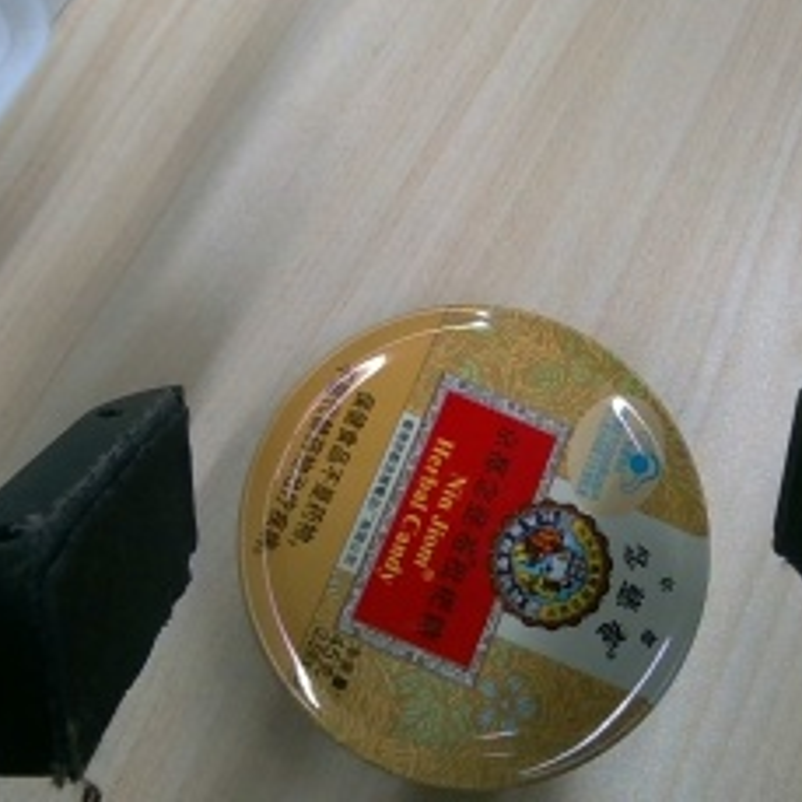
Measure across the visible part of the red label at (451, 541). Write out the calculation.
Actual size ~ 3.6 cm
Edge pixels: (410, 641), (505, 415)
Size in the image = sqrt((505 - 410)**2 + (641 - 415)**2) = 245 px
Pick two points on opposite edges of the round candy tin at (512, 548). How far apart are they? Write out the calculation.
Actual size ~ 6.9 cm
Edge pixels: (243, 548), (705, 548)
Size in the image = 705 - 243 = 462 px
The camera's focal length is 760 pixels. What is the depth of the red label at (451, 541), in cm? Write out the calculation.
Distance from the camera = focal length * actual size / size in the image = 760 * 3.6 / 245 = 11.2 cm
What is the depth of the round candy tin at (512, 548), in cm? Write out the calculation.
Distance from the camera = focal length * actual size / size in the image = 760 * 6.9 / 462 = 11.4 cm
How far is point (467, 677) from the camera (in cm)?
10.8
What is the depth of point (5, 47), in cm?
9.2
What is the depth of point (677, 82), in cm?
16.0
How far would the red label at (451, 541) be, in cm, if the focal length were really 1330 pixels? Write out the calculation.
Distance from the camera = focal length * actual size / size in the image = 1330 * 3.6 / 245 = 19.5 cm
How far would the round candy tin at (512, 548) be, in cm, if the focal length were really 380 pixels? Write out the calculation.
Distance from the camera = focal length * actual size / size in the image = 380 * 6.9 / 462 = 5.7 cm
